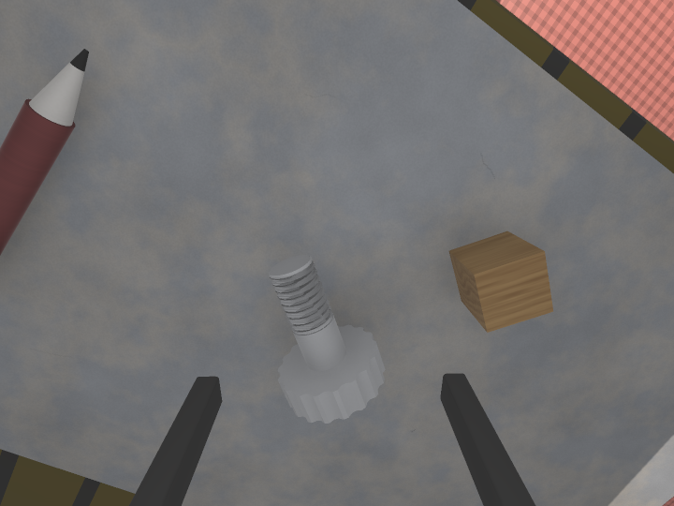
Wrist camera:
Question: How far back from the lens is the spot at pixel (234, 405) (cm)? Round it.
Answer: 20

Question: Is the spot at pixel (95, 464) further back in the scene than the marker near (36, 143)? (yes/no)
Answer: yes

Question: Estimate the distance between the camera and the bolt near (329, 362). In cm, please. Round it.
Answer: 15

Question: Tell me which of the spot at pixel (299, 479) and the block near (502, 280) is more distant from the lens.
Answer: spot at pixel (299, 479)

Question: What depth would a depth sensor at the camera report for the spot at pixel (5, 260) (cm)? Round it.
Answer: 16

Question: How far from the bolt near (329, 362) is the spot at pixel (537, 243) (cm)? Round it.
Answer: 12

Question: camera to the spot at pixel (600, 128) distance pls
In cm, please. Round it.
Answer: 15

